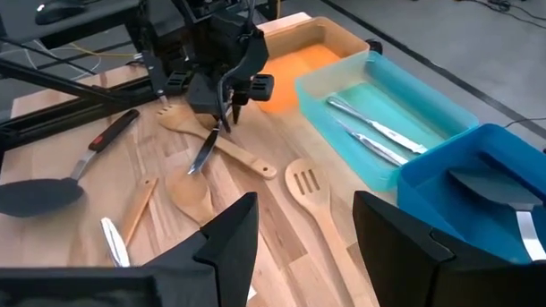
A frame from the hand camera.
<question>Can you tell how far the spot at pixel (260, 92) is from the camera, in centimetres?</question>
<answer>Around 48.0 centimetres.</answer>
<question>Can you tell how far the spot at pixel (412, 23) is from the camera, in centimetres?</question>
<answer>Roughly 250.6 centimetres.</answer>
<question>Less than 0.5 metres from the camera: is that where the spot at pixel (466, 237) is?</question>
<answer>yes</answer>
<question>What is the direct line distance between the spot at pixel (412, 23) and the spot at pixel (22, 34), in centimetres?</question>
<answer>Roughly 269.7 centimetres.</answer>
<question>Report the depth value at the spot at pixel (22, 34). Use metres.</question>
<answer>Around 0.762 metres.</answer>
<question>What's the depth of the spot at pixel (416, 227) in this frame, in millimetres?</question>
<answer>The spot at pixel (416, 227) sits about 72 millimetres away.</answer>
